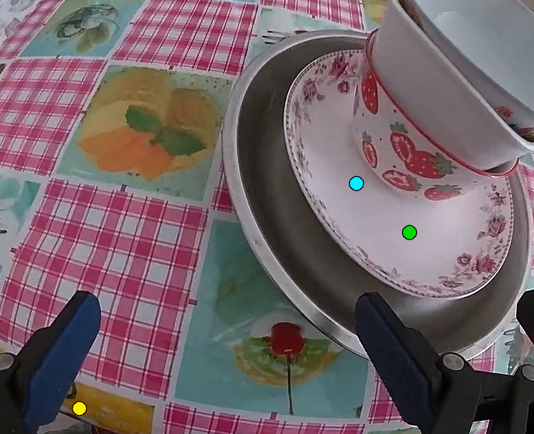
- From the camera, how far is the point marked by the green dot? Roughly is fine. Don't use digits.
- one hundred eighty-three millimetres
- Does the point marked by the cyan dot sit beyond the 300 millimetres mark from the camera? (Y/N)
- N
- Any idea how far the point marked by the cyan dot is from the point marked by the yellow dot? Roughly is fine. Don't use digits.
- two hundred seventeen millimetres
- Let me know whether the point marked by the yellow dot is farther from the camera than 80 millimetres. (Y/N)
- Y
